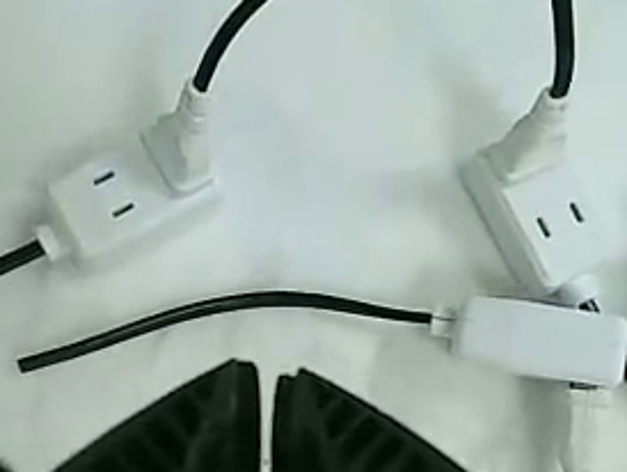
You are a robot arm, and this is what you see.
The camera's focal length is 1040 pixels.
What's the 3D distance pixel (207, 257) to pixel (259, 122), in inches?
2.1 in
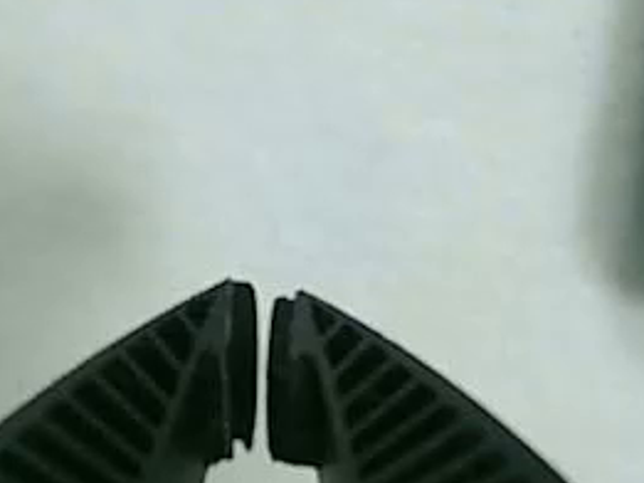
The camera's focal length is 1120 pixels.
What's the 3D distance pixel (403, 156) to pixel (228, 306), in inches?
1.8 in
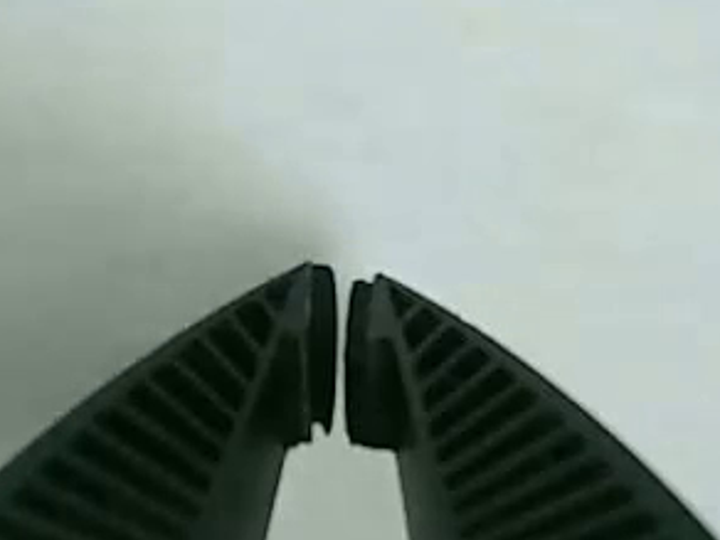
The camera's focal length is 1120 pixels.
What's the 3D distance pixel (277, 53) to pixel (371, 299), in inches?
1.2 in
